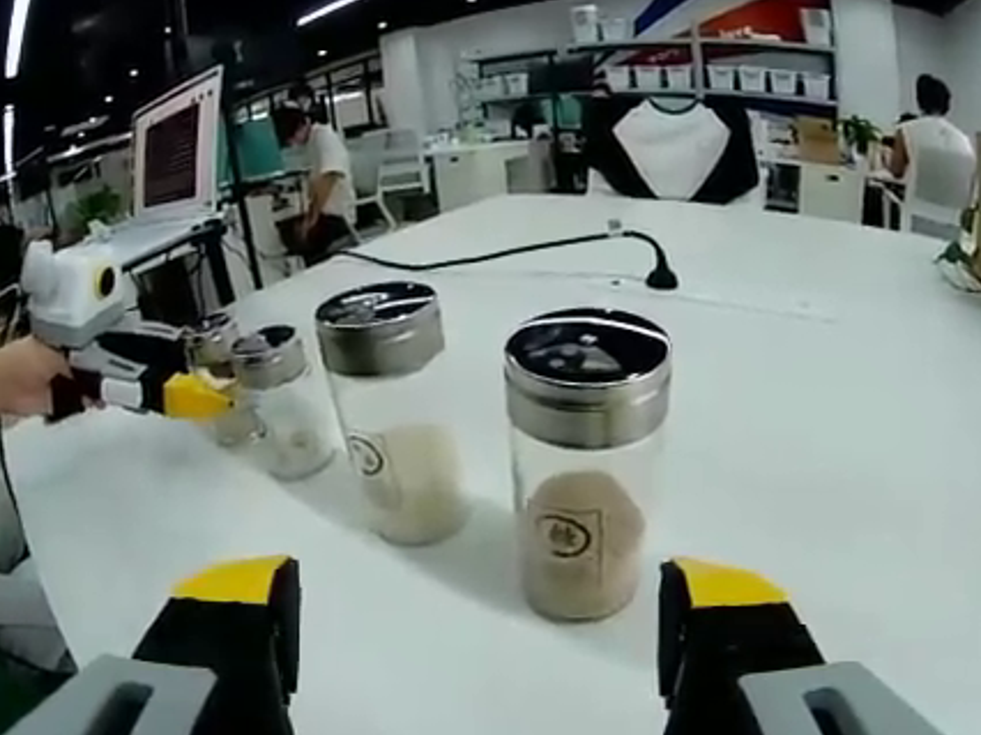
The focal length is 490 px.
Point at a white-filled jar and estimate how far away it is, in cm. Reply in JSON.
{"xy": [378, 330], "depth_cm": 18.3}
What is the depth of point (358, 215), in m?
2.490
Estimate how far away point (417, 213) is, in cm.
370.3
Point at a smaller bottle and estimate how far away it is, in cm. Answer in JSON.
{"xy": [286, 399], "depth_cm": 26.1}
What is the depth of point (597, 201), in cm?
102.0
